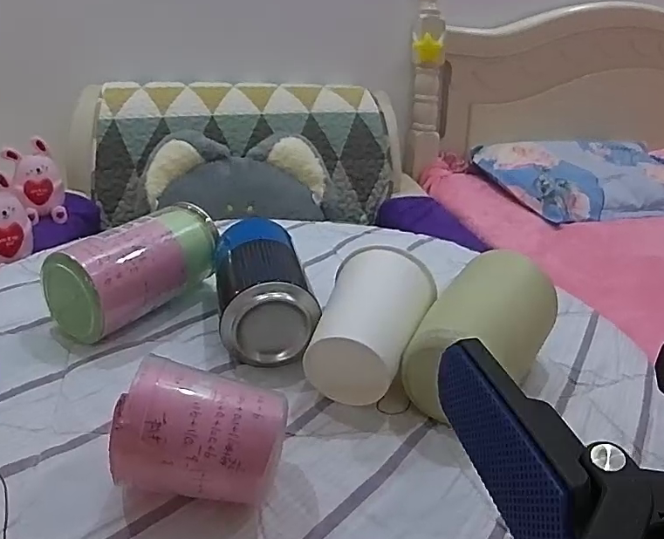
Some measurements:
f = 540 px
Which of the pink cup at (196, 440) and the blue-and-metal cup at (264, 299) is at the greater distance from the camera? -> That would be the blue-and-metal cup.
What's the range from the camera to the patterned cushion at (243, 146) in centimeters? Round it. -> It's 111 centimetres away.
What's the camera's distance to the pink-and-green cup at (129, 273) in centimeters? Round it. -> 34 centimetres from the camera.
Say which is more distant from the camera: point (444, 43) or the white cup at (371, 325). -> The more distant is point (444, 43).
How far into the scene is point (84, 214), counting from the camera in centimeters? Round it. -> Somewhere near 97 centimetres.
